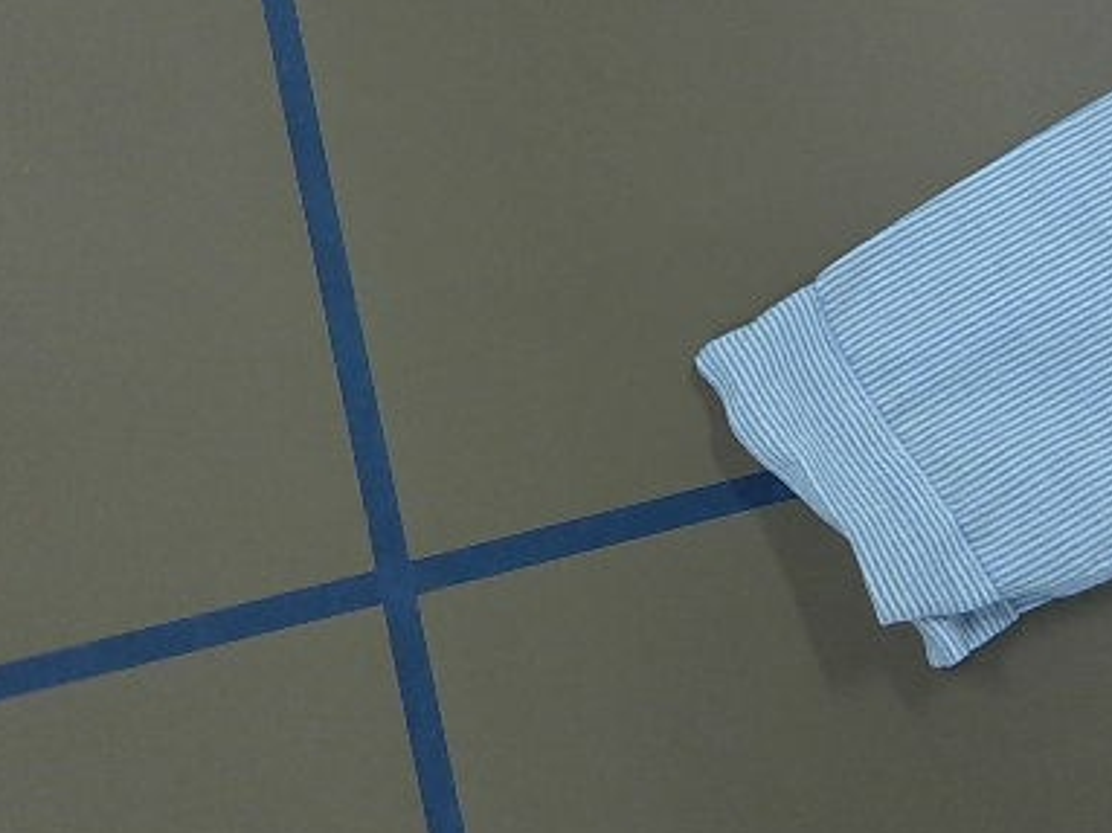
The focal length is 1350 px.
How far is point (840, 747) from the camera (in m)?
0.390
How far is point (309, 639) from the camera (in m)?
0.395
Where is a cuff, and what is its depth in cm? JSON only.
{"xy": [872, 489], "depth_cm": 39.3}
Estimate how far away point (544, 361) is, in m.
0.412
